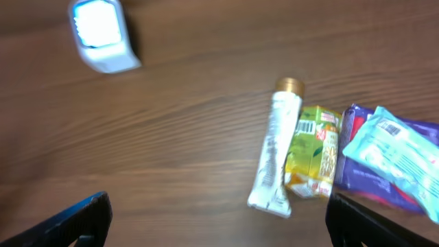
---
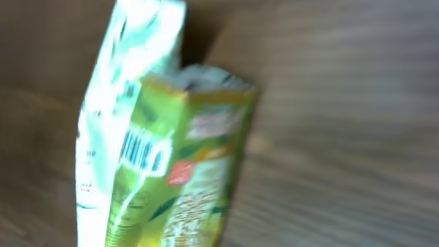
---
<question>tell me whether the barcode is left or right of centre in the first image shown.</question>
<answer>right</answer>
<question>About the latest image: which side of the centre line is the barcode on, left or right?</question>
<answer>left</answer>
